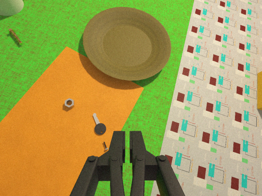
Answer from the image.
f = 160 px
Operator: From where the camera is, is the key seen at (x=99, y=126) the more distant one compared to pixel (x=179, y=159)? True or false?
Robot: false
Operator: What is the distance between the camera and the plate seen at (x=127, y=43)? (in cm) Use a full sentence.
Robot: Relative to the camera, the plate seen at (x=127, y=43) sits at a depth of 44.0cm.
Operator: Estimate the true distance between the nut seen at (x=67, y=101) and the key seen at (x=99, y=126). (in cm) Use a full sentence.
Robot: The direct distance between the nut seen at (x=67, y=101) and the key seen at (x=99, y=126) works out to 9.2cm.
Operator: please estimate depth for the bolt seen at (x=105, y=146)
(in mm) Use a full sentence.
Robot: Seen from the camera, the bolt seen at (x=105, y=146) lies at a depth of 341mm.
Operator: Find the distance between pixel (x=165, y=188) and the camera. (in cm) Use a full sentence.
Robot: Measured from the camera, pixel (x=165, y=188) is 9.0cm away.
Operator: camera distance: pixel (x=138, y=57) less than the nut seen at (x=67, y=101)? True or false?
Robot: false
